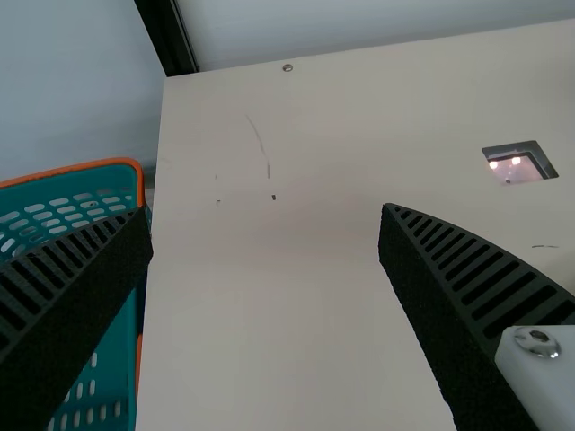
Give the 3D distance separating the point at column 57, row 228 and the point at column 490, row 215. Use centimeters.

About 58.1 cm

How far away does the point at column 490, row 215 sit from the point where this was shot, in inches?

About 13.3 in

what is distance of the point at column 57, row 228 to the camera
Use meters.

About 0.528 m

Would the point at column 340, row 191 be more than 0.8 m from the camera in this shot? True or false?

False

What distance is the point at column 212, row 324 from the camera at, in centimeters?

About 30.4 cm

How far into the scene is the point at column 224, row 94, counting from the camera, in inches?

About 17.7 in

